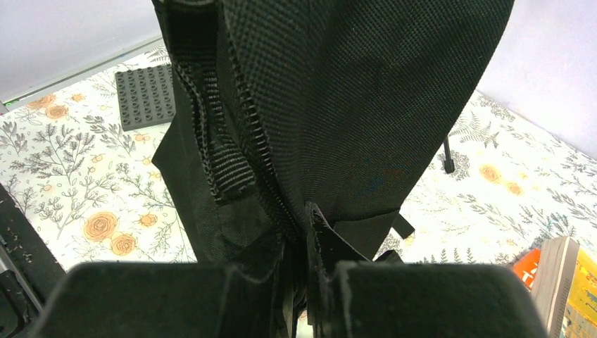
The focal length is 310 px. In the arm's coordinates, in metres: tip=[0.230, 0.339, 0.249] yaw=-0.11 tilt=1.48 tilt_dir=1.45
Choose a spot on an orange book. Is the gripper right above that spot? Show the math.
Orange book: at (525, 267)
Where the gripper would land: (299, 209)
Gap right in the picture: about 0.311 m
Gap up in the picture: about 0.050 m (as if seen from straight overhead; perspective puts the point's pixel below the landing spot)
Picture right, in the arm's axes = (cos(yaw), sin(yaw)) = (cos(-0.11), sin(-0.11)) = (0.994, -0.110)
Picture up, in the arm's axes = (-sin(yaw), cos(yaw)) = (0.110, 0.994)
Move = gap right * picture right + gap up * picture up = 0.311 * (0.994, -0.110) + 0.050 * (0.110, 0.994) = (0.315, 0.015) m
Target = tip + move = (0.230, 0.339) + (0.315, 0.015) = (0.545, 0.354) m
Length of the move = sqrt(0.315^2 + 0.015^2) = 0.315 m
Lined up (within 0.02 m)? 0.315 >= 0.02, so no
